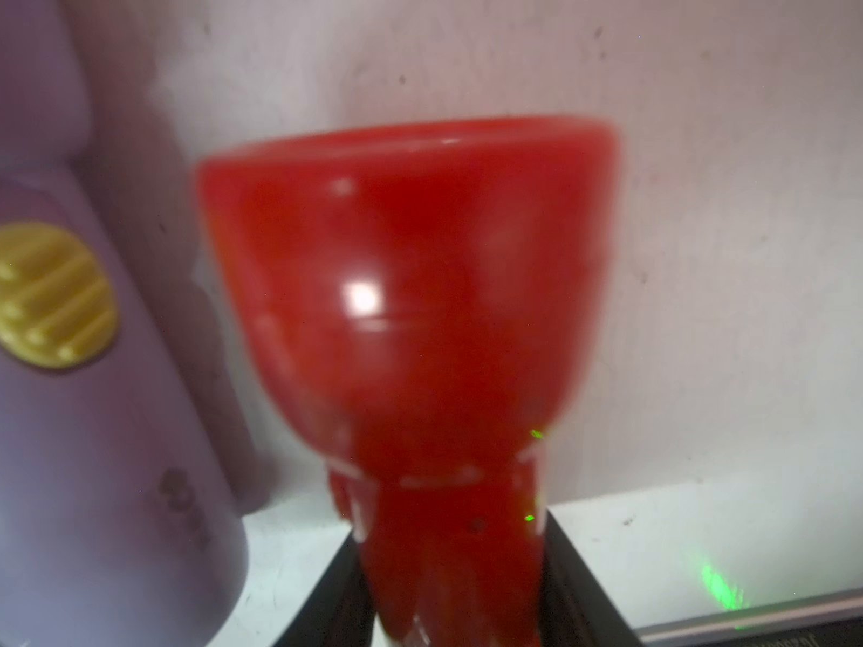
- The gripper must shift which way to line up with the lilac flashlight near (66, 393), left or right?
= left
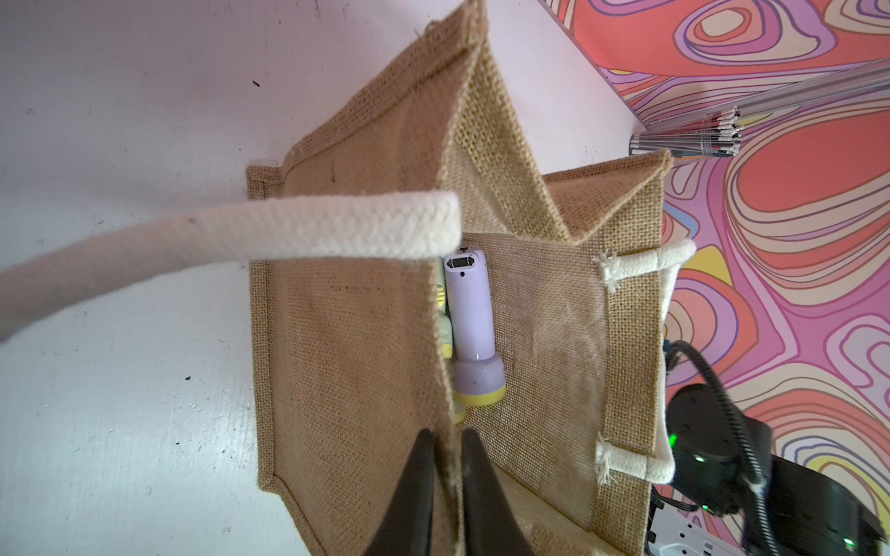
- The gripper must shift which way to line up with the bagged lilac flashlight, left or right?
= right
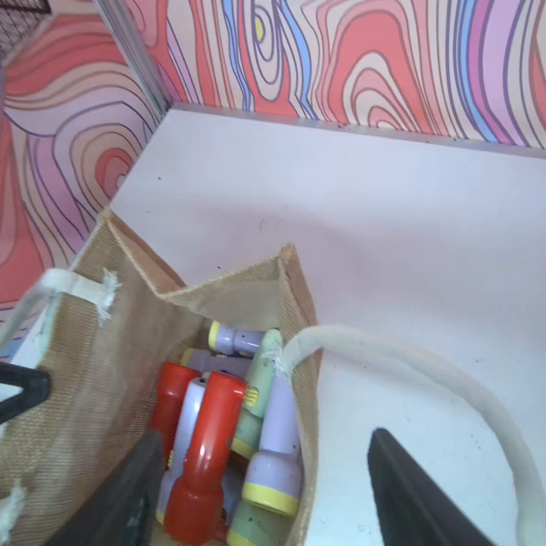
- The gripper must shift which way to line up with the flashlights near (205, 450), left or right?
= left
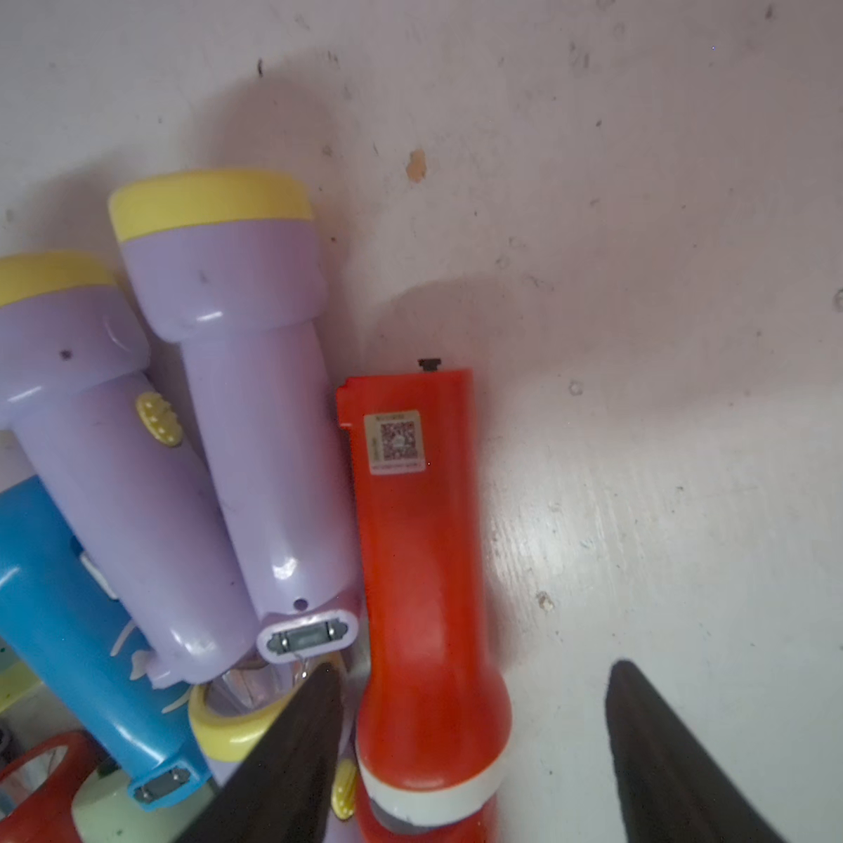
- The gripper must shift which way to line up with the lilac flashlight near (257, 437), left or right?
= left
